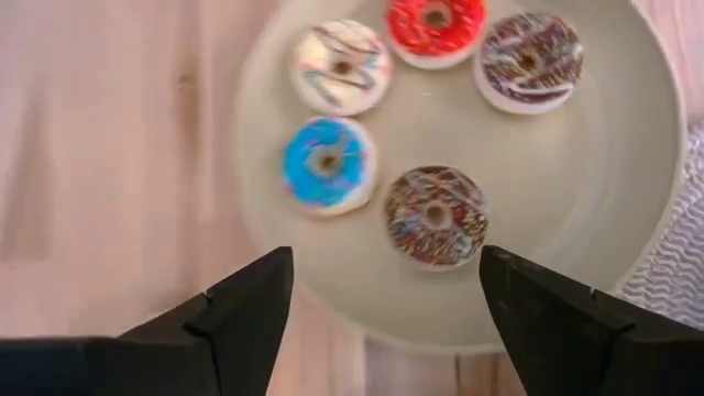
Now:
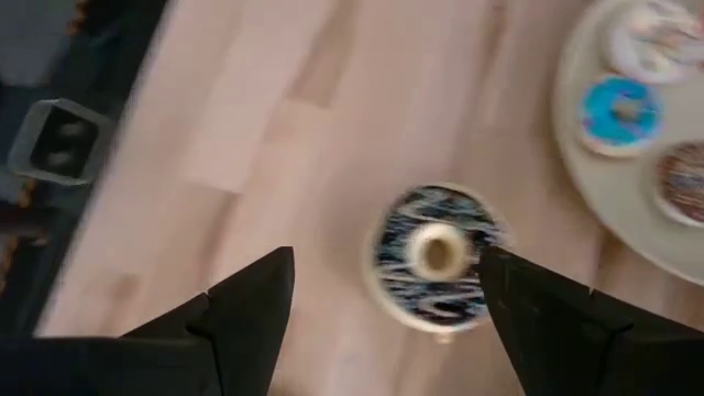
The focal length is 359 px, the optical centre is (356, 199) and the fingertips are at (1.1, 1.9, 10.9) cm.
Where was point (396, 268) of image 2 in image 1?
out of view
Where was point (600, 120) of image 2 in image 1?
[300, 183]
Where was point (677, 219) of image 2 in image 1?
[419, 267]
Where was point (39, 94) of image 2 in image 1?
out of view
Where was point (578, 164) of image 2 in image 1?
[300, 237]
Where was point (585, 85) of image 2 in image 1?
[282, 144]
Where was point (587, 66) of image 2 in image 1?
[278, 122]
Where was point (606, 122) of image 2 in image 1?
[308, 183]
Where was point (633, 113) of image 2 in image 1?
[338, 160]
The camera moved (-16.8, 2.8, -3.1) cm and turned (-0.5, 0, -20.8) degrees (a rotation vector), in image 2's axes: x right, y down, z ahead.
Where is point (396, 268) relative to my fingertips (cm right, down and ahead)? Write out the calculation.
In image 1: out of view, so can't triangulate
Depth ~ 19.2 cm
Right of the camera = (x - centre x) * depth / focal length = (396 - 356) * 19.2 / 359 = 2.1 cm
Down from the camera = (y - centre y) * depth / focal length = (268 - 199) * 19.2 / 359 = 3.7 cm
Offset = (right, down, depth) - fingertips = (2.1, 3.7, 19.2) - (1.1, 1.9, 10.9) = (1.0, 1.8, 8.3) cm
Would closing now pinch that exact spot? no
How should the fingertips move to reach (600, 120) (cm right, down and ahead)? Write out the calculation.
In image 1: (300, 183)
Lens distortion: small
With the camera's turn undone = (300, 183) rotated by (0.5, 0, 20.8) degrees = (310, 161)
Shift in x = 310 - 600 = -290 px
Pixels from centre = 310 - 356 = -46 px
Depth = (focal length * move right - pixels from centre * move ahead) / shift = (359 * (-16.8) - (-46) * (-3.1)) / (-290) = (-6031.2 - 142.6) / (-290) = -6173.8 / (-290) = 21.3 cm
Right of the camera = (x - centre x) * depth / focal length = (600 - 356) * 21.3 / 359 = 14.5 cm
Down from the camera = (y - centre y) * depth / focal length = (120 - 199) * 21.3 / 359 = -4.7 cm
Offset = (right, down, depth) - fingertips = (14.5, -4.7, 21.3) - (1.1, 1.9, 10.9) = (13.4, -6.6, 10.4) cm
Would closing now pinch that exact spot? no
